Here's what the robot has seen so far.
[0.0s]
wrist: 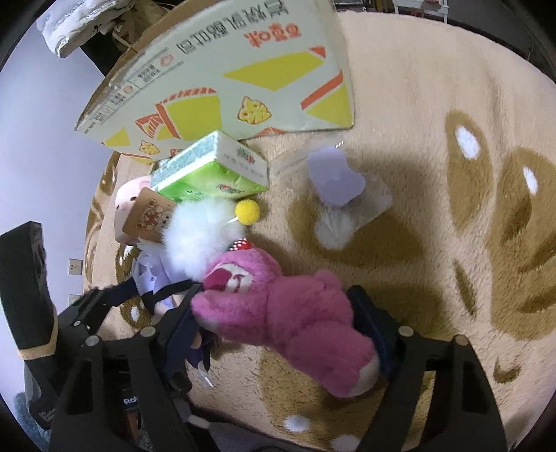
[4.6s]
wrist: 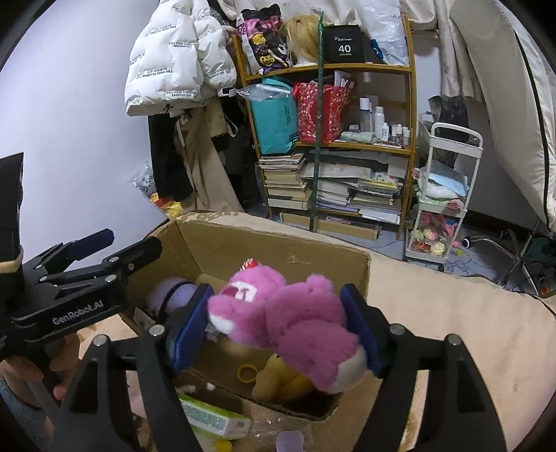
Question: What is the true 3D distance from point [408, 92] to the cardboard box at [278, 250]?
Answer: Point [408, 92] and the cardboard box at [278, 250] sit about 0.970 metres from each other.

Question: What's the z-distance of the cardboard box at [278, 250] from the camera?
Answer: Along the camera's viewing axis, the cardboard box at [278, 250] is 0.225 metres out.

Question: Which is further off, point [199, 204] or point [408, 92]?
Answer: Of point [199, 204] and point [408, 92], the more remote from the camera is point [199, 204].

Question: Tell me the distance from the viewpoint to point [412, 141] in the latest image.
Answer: Point [412, 141] in the latest image has a depth from the camera of 0.633 metres.

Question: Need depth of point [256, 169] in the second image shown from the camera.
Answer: Along the camera's viewing axis, point [256, 169] in the second image shown is 1.019 metres out.

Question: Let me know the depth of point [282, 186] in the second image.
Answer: The estimated depth of point [282, 186] in the second image from the camera is 0.998 metres.

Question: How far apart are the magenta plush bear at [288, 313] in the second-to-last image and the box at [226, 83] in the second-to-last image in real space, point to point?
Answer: Measured point to point, the magenta plush bear at [288, 313] in the second-to-last image and the box at [226, 83] in the second-to-last image are 0.125 metres apart.

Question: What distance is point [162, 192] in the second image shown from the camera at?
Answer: Measured from the camera, point [162, 192] in the second image shown is 0.950 metres away.

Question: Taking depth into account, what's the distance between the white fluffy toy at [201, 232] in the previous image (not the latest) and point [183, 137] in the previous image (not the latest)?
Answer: Between the white fluffy toy at [201, 232] in the previous image (not the latest) and point [183, 137] in the previous image (not the latest), the distance is 0.099 metres.

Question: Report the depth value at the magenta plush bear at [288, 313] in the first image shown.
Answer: From the lens, the magenta plush bear at [288, 313] in the first image shown is about 0.084 metres away.

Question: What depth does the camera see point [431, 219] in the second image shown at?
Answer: The range from the camera to point [431, 219] in the second image shown is 0.803 metres.

